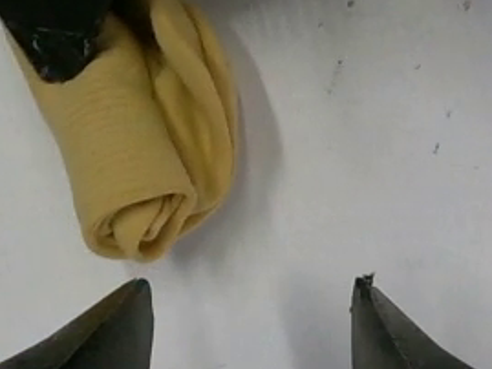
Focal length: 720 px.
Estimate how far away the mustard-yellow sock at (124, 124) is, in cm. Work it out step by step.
Physical size ≈ 4.8 cm
Edges: (61, 148), (232, 85)
Apparent size = √((232 - 61)² + (148 - 85)²) = 182 px
Distance from the camera = focal length · physical size / apparent size = 720 · 4.8 / 182 = 19.0 cm
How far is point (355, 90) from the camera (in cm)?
20.3
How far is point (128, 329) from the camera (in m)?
0.127
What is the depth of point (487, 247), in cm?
20.4
